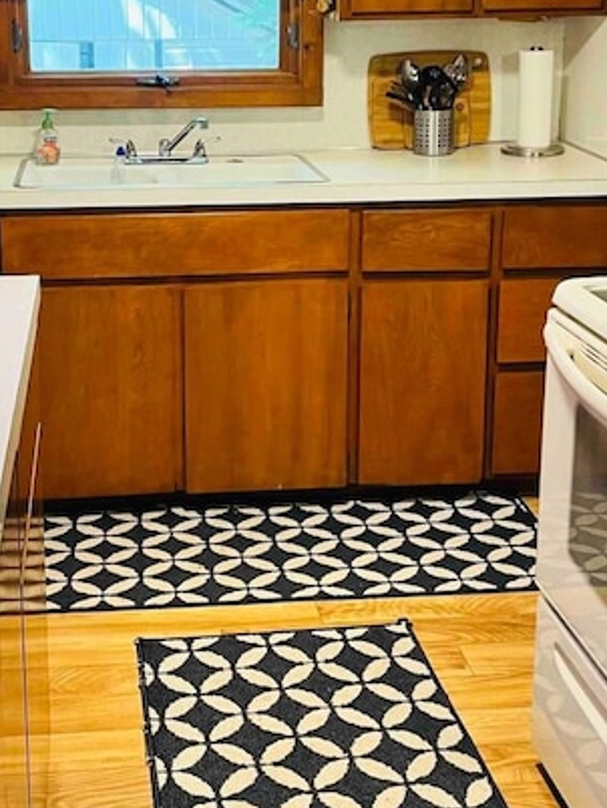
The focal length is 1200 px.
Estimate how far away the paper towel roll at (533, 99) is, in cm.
361.4
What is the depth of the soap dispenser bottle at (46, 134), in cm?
360.0
